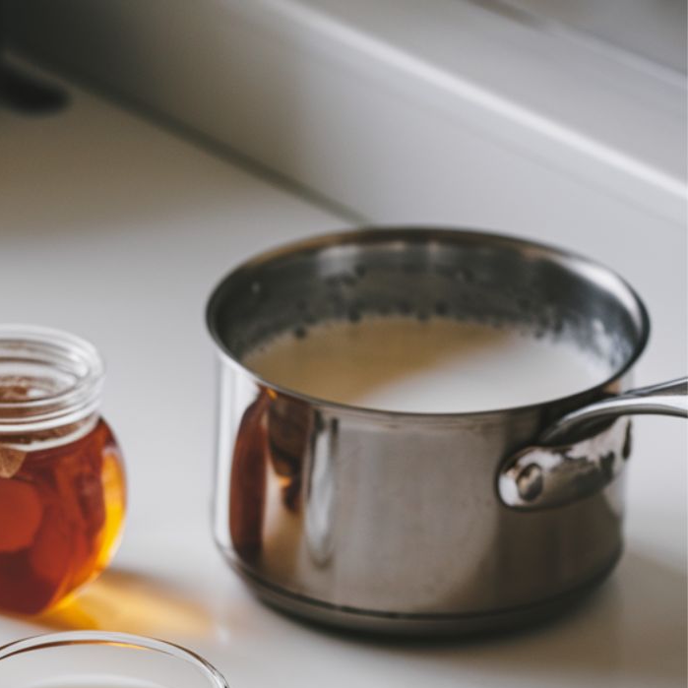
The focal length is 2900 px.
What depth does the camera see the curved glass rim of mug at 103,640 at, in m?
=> Estimated at 0.966 m.
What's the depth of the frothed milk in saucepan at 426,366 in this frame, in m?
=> Around 1.157 m.
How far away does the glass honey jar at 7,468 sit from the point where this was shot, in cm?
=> Roughly 104.8 cm from the viewpoint.
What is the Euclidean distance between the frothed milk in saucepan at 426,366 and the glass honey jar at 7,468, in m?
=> Just about 0.202 m.
